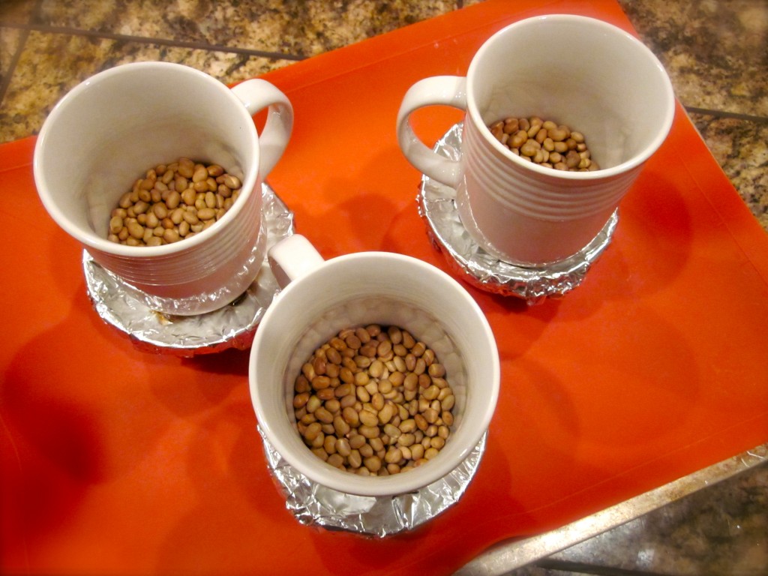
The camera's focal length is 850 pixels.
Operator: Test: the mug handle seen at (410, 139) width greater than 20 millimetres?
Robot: yep
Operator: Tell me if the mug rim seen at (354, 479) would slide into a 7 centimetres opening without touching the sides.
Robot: nope
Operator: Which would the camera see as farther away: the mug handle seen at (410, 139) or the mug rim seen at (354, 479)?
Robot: the mug handle
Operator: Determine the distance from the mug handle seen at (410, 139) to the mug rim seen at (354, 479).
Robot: 15.8 centimetres
